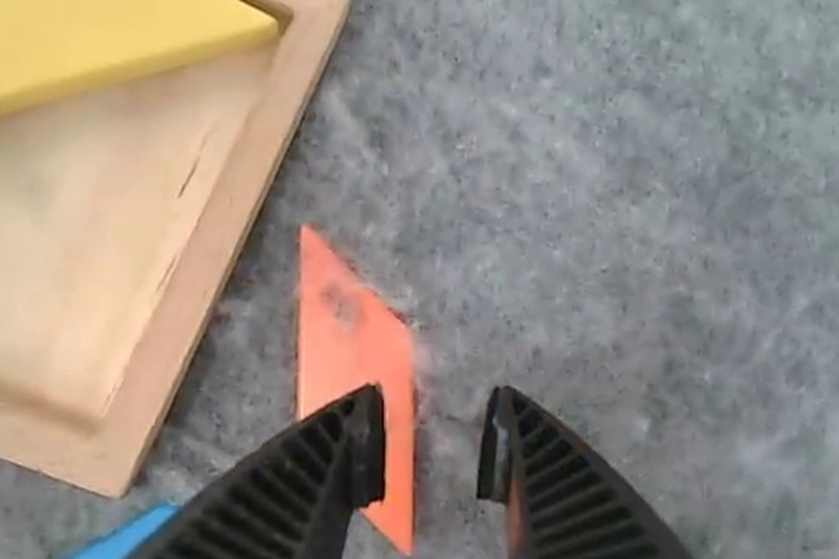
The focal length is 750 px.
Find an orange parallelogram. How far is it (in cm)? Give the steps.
Pixel: (351, 359)
Opposite edges: (297, 388), (416, 390)
Span in the image = √((416 − 297)² + (390 − 388)²) = 119 px
Real span ≈ 2.5 cm
Distance from the camera = focal length × real span / span in the image = 750 × 2.5 / 119 = 15.8 cm
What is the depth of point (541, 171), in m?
0.186
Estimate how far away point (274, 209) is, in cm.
17.1
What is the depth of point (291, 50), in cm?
17.2
